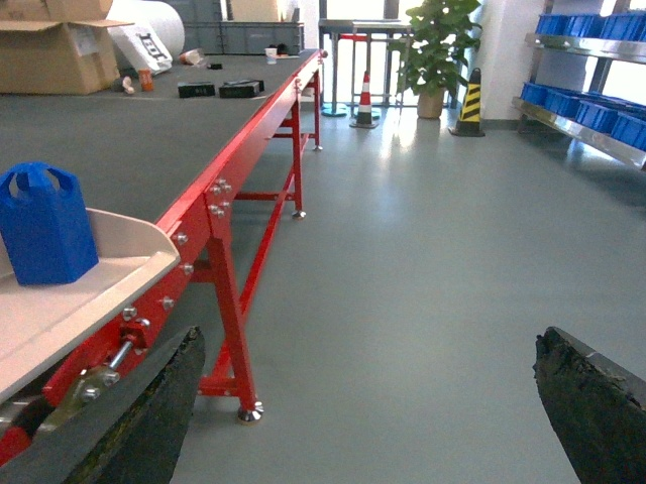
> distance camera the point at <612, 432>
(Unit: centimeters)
7.4 cm
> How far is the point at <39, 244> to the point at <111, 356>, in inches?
6.5 in
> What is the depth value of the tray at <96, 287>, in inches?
12.7 in
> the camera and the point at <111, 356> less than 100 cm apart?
yep
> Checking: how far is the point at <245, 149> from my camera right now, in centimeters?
103.8 cm
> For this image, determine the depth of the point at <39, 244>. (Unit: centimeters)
31.4 cm
